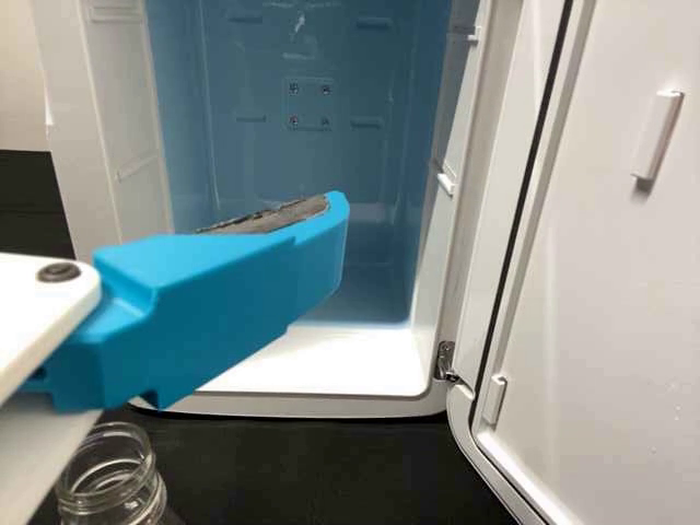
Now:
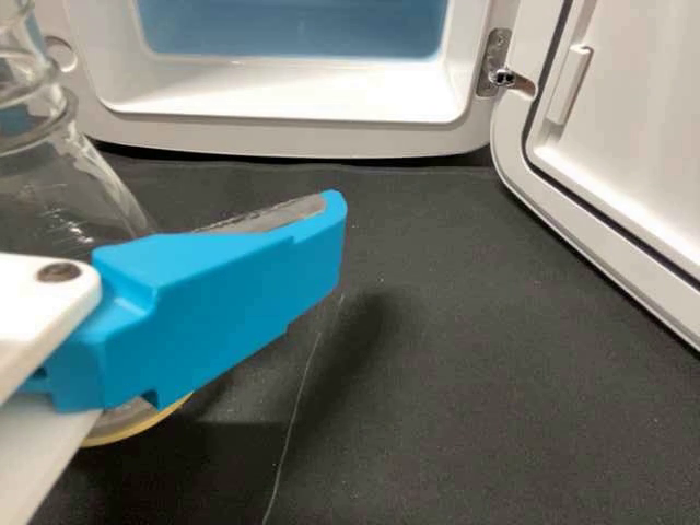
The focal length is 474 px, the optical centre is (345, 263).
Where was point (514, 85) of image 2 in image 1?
[459, 382]
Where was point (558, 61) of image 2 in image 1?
[485, 383]
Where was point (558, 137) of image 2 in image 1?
[493, 430]
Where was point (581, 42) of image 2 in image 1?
[499, 373]
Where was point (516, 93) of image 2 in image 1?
[461, 389]
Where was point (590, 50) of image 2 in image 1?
[504, 382]
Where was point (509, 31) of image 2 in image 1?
[453, 342]
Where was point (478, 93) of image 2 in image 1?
[435, 377]
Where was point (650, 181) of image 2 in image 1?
[554, 486]
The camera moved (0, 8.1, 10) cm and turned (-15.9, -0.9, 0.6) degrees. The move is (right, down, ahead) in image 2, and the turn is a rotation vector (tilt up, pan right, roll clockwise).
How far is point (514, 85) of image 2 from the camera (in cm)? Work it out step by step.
Match in image 1: (459, 382)
Lens distortion: small
Without the rotation = (459, 382) rotated by (15.9, 0.9, -0.6) degrees = (464, 247)
Parallax in y = 247 − 85 = 162 px
Pixels from centre = 247 − 263 = -16 px
Depth = (focal length × move down − pixels from centre × move ahead) ÷ parallax = (474 × 8.1 − (-16) × 10) ÷ 162 = (3839.4 − (-160)) ÷ 162 = 3999.4 ÷ 162 = 24.7 cm
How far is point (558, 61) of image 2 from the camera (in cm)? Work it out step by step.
Match in image 1: (485, 383)
Lens distortion: small
Without the rotation = (485, 383) rotated by (15.9, 0.9, -0.6) degrees = (489, 248)
Parallax in y = 248 − 61 = 187 px
Pixels from centre = 248 − 263 = -15 px
Depth = (focal length × move down − pixels from centre × move ahead) ÷ parallax = (474 × 8.1 − (-15) × 10) ÷ 187 = (3839.4 − (-150)) ÷ 187 = 3989.4 ÷ 187 = 21.3 cm
